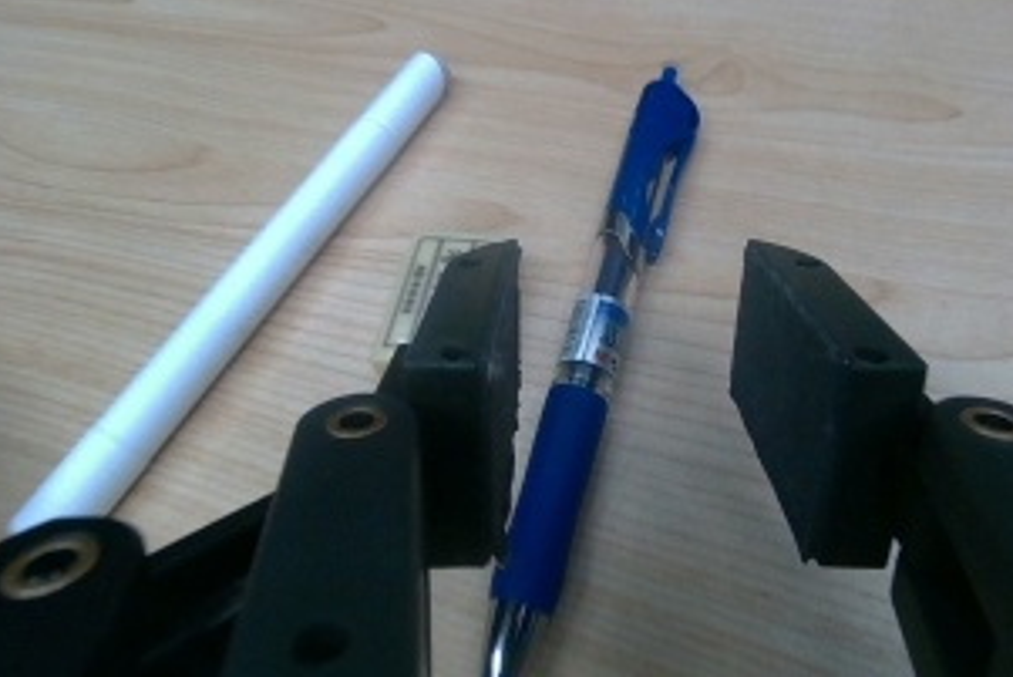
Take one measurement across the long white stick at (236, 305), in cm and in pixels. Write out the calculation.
True size ≈ 1.1 cm
Edges: (215, 287), (256, 322)
Size in pixels = √((256 - 215)² + (322 - 287)²) = 54 px
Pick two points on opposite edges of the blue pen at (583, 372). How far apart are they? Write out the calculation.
True size ≈ 1.1 cm
Edges: (556, 364), (614, 381)
Size in pixels = √((614 - 556)² + (381 - 364)²) = 60 px
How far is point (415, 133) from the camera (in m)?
0.193
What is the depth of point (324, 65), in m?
0.217
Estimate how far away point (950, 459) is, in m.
0.065
